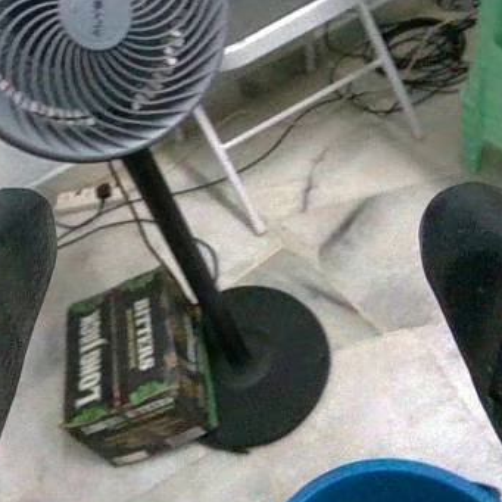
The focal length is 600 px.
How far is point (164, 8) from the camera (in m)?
0.525
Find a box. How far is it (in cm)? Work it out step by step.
Pixel: (137, 383)
Edge pixels: (117, 288), (146, 456)
Span in pixels = √((146 - 117)² + (456 - 288)²) = 170 px
Physical span ≈ 25.5 cm
Depth = focal length × physical span / span in pixels = 600 × 25.5 / 170 = 90.0 cm
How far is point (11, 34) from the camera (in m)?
0.480
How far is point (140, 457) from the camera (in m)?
0.906
